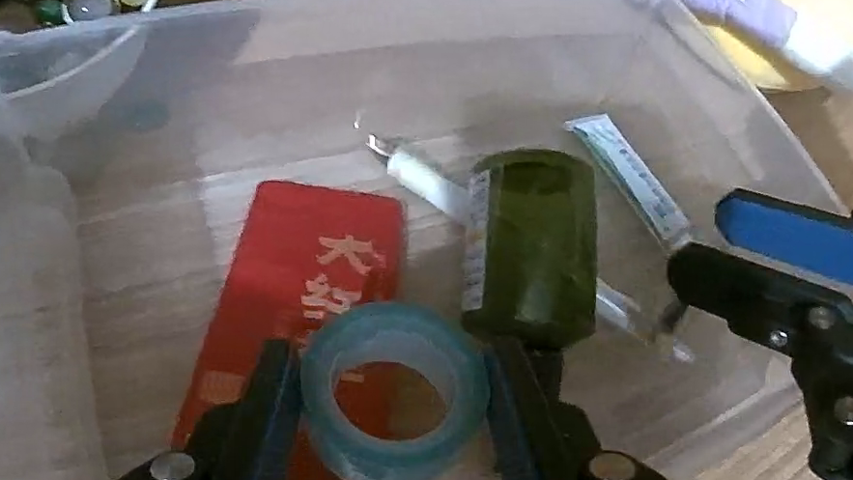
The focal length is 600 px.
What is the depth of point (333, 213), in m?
0.208
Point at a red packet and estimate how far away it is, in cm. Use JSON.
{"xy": [317, 250], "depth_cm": 19.6}
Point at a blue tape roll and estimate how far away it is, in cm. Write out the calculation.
Pixel: (403, 333)
Edges: (324, 463), (450, 324)
Span in the image = √((450 − 324)² + (463 − 324)²) = 188 px
Real span ≈ 3.9 cm
Depth = focal length × real span ÷ span in the image = 600 × 3.9 ÷ 188 = 12.4 cm
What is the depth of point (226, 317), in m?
0.169
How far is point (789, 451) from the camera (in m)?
0.184
